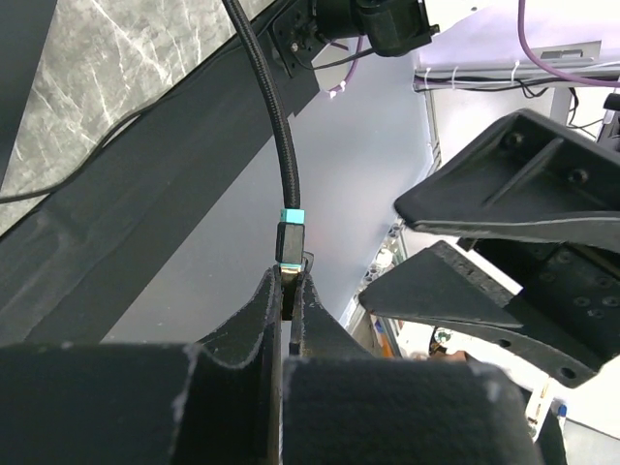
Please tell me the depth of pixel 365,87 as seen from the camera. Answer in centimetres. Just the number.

62.6

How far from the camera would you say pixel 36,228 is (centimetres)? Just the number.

28.5

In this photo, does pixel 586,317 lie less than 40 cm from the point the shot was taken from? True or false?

True

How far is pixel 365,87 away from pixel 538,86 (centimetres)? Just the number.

31.5

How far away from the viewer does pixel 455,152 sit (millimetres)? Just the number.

903

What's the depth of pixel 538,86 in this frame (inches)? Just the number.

26.1

